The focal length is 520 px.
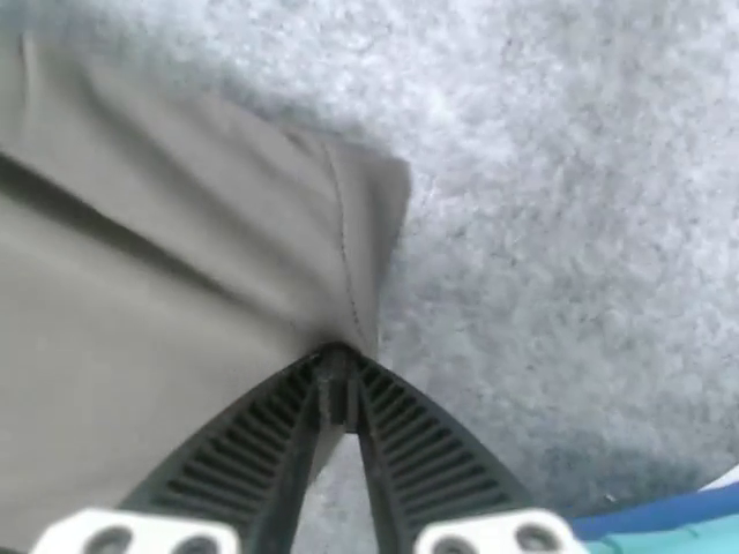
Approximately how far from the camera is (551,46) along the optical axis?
135 millimetres

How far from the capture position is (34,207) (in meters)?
0.124

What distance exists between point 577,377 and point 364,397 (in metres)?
0.073

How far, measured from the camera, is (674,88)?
0.467 feet

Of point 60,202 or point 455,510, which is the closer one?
point 455,510

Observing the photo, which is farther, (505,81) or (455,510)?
(505,81)

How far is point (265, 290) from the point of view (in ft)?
0.439

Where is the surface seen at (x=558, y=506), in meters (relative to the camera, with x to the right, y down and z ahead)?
(0.054, 0.069, 0.158)

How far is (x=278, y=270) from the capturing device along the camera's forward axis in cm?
13.3

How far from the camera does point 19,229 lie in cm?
12.4

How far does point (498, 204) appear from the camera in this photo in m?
0.140

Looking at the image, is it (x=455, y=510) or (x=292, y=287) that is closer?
(x=455, y=510)

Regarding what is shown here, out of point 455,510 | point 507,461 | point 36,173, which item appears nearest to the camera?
point 455,510

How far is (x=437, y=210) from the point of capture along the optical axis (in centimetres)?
13.7

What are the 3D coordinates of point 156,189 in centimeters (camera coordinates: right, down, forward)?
(-5.4, -2.1, 12.7)

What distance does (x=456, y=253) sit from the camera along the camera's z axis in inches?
5.51

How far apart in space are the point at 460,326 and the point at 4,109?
0.122 metres

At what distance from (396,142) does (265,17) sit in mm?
42

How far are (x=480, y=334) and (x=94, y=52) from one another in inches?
4.65

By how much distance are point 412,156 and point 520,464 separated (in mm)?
95

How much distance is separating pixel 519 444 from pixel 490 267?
0.177ft

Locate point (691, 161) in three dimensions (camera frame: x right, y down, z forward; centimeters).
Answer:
(8.7, -3.3, 14.7)

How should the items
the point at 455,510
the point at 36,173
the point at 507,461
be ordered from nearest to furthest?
the point at 455,510 < the point at 36,173 < the point at 507,461
